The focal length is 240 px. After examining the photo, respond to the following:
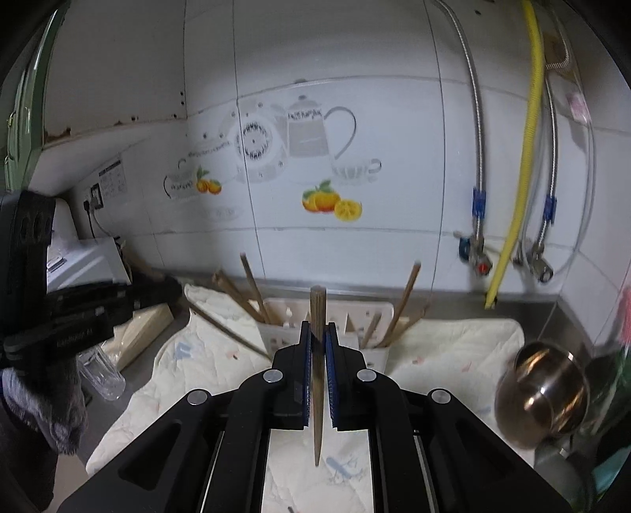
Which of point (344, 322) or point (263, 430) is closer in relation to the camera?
point (263, 430)

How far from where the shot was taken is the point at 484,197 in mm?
275

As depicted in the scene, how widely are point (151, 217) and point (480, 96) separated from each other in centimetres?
74.1

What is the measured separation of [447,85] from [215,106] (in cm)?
39.3

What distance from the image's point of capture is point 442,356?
39.3 centimetres

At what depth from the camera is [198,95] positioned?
0.34 metres

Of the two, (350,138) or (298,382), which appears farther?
(350,138)

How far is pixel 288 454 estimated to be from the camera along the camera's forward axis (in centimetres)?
27.4

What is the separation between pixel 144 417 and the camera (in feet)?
0.99

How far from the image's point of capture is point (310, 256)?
44.8cm

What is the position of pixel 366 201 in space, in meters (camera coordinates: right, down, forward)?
(0.082, -0.107, 0.371)

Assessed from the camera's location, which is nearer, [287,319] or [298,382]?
[298,382]

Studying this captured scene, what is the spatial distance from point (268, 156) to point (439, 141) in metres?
0.28

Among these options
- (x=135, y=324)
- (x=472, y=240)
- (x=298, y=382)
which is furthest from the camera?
(x=135, y=324)

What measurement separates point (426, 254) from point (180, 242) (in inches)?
21.23

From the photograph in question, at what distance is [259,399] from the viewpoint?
0.219ft

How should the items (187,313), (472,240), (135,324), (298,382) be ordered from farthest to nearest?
(187,313) → (135,324) → (472,240) → (298,382)

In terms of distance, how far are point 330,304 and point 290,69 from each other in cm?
38.3

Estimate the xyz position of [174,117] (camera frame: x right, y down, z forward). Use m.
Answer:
(-0.265, -0.284, 0.335)

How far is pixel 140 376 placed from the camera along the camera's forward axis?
403 mm

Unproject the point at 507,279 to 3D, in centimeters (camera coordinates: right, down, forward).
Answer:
(36.6, 2.1, 35.3)

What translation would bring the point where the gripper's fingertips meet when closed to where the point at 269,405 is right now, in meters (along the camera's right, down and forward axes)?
(-0.016, 0.008, -0.061)

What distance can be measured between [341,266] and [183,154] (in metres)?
0.40

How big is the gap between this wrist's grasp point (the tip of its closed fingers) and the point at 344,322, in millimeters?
249

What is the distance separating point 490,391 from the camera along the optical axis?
0.30 metres

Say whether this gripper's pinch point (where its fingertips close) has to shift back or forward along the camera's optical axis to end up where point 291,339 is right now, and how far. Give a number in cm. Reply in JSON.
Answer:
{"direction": "forward", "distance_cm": 20.0}

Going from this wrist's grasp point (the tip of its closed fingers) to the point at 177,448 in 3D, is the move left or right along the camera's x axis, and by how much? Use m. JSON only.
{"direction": "left", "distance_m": 0.038}
